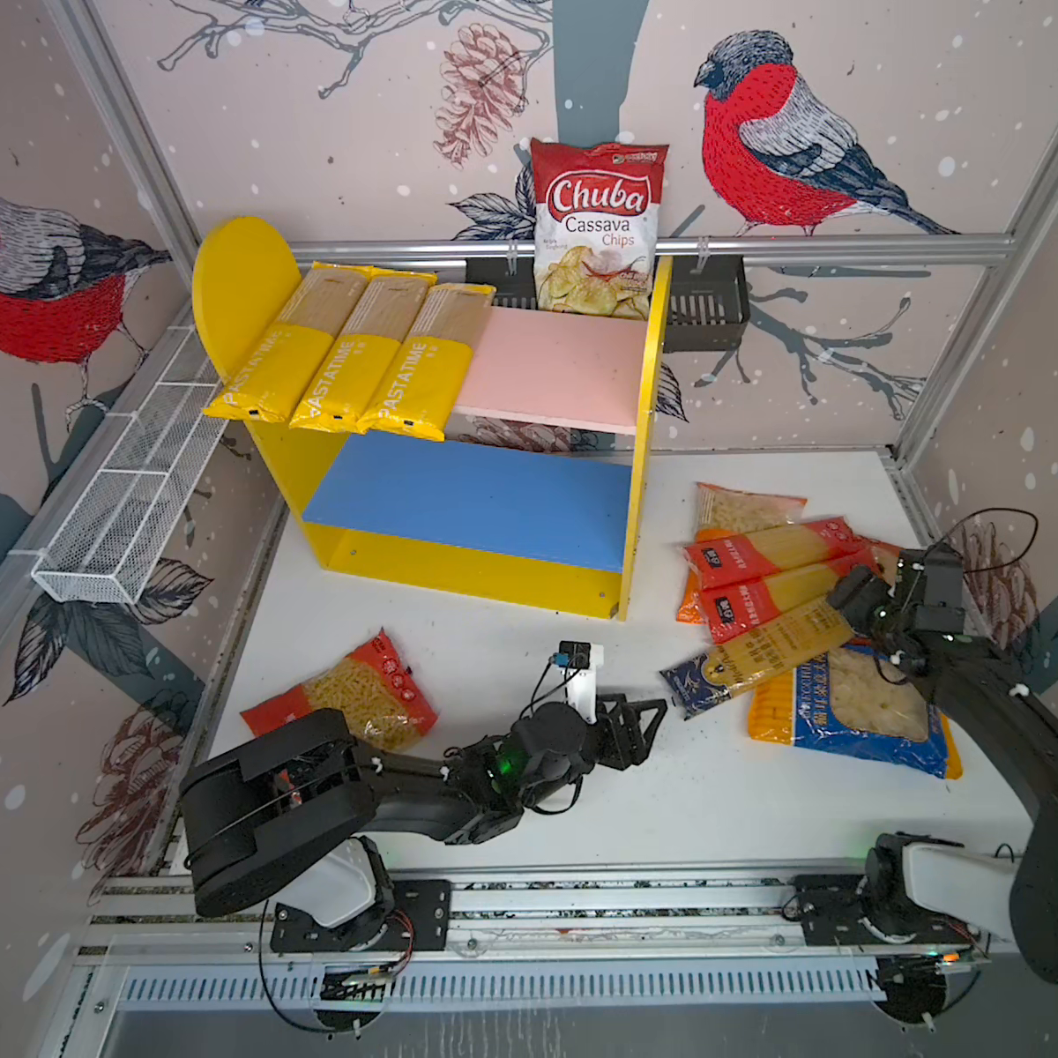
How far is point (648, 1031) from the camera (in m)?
0.682
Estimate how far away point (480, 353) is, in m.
0.783
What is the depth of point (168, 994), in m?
0.704
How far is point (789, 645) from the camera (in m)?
0.898
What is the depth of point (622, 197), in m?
0.858
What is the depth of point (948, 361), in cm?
109.2
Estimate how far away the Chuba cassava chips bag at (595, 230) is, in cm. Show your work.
Real size ≈ 17.0 cm
Edges: (533, 227), (657, 232)
Size in the image = sqrt((657 - 533)^2 + (232 - 227)^2) = 124 px
Focal length ≈ 640 px
Distance = focal length * real size / size in the image = 640 * 17.0 / 124 = 87.7 cm
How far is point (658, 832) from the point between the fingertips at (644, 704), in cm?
16.5
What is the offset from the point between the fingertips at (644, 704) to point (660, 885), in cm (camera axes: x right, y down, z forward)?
1.5, 21.0, -3.4
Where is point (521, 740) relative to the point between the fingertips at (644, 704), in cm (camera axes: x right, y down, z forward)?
-14.3, -2.1, -18.6
